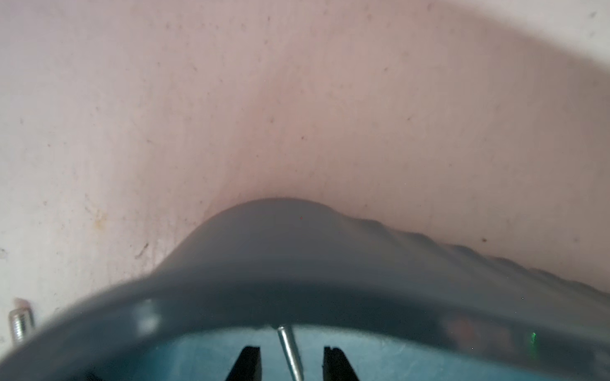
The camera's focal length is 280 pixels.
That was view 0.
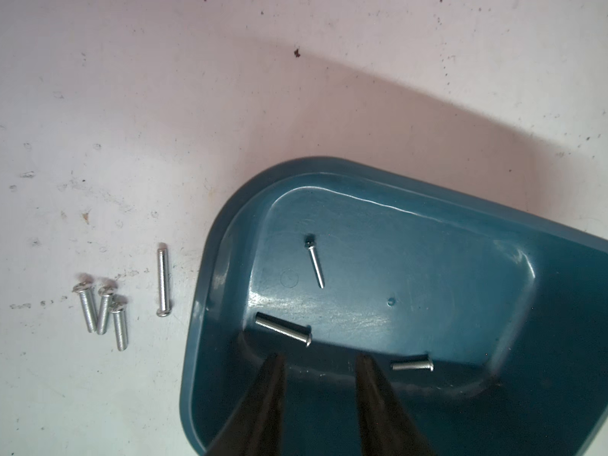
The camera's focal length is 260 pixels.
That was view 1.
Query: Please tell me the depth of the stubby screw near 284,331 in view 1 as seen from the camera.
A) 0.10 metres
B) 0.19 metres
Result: B
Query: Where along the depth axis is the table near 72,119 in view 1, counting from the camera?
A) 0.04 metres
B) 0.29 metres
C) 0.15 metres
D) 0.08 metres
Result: C
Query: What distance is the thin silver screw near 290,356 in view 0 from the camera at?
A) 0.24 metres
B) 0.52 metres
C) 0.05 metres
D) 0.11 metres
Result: D
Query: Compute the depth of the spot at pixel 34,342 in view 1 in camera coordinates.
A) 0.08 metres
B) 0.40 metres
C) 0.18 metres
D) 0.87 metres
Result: C
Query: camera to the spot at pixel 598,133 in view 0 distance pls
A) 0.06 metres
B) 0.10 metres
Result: B
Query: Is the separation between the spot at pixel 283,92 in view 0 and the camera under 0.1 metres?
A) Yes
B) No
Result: A
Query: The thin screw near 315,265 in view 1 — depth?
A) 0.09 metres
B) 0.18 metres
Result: B
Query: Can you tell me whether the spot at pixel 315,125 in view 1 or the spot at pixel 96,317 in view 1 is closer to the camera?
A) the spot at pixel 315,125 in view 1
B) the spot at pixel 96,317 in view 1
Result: A
